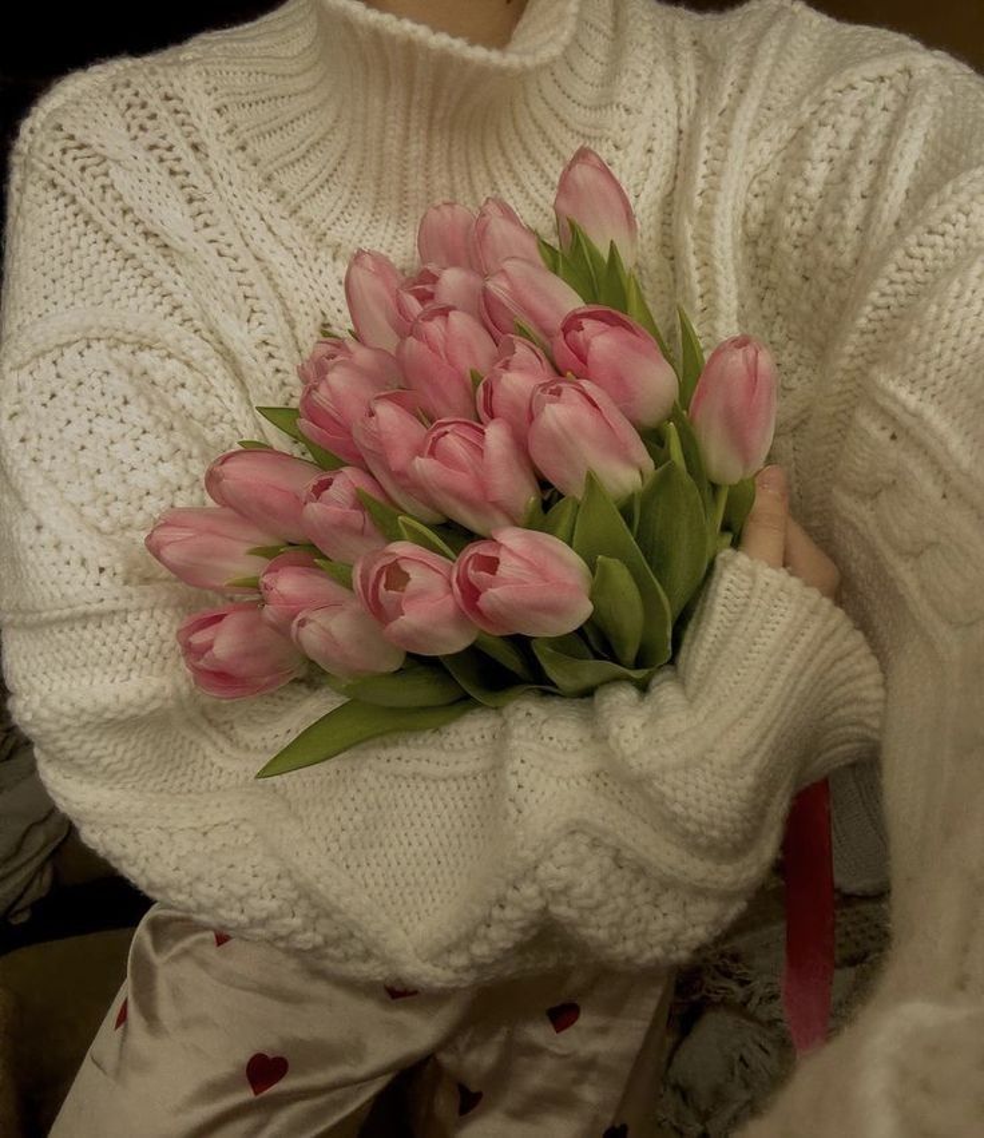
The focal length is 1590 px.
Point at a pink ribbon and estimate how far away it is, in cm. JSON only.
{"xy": [809, 918], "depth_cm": 82.5}
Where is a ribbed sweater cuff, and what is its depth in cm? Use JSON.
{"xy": [780, 667], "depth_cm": 71.7}
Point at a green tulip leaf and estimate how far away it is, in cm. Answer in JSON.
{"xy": [357, 732], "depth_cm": 73.3}
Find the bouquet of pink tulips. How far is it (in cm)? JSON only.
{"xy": [479, 480], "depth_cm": 65.1}
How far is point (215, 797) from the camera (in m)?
0.790
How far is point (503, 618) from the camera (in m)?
0.648
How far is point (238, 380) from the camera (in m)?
0.845
